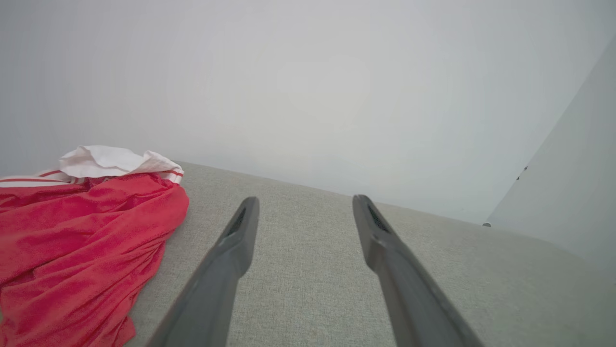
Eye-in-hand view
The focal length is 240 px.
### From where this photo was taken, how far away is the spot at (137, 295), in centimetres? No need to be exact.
about 22 cm

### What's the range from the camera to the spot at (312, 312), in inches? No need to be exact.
about 9 in

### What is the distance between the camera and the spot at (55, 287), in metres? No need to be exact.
about 0.16 m

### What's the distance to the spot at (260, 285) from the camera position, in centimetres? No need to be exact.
about 25 cm

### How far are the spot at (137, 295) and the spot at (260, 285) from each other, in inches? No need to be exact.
about 5 in

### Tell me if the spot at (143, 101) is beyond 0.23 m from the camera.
yes

